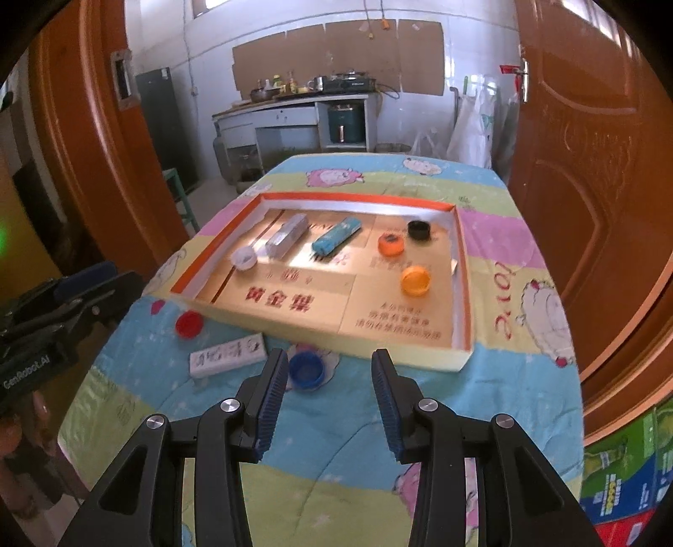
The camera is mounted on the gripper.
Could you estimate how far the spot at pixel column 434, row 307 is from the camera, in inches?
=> About 9.2 inches from the camera.
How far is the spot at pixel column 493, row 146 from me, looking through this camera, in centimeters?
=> The spot at pixel column 493, row 146 sits about 117.7 centimeters away.
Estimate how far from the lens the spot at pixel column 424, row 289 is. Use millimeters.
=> That's 236 millimeters.
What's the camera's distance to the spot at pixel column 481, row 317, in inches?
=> Roughly 8.8 inches from the viewpoint.
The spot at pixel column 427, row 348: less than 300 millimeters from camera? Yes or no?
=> yes
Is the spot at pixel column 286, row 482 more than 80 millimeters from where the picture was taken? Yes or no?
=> yes
